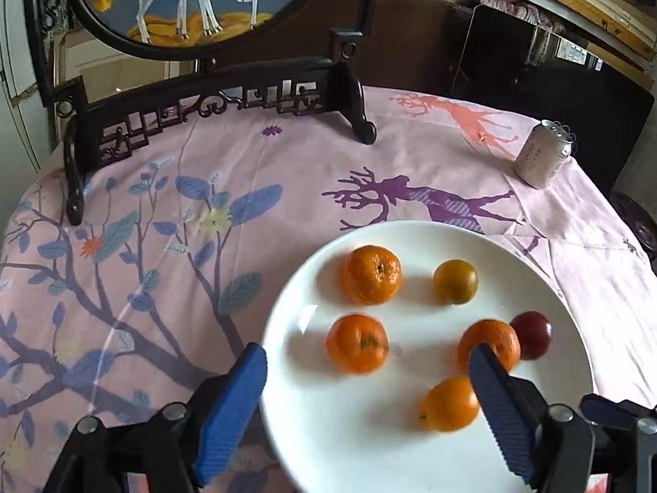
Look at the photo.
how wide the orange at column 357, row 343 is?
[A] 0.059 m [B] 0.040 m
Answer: [B]
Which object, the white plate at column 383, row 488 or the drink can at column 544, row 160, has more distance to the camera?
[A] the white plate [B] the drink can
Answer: [B]
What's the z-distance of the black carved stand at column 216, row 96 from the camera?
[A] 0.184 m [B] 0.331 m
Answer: [B]
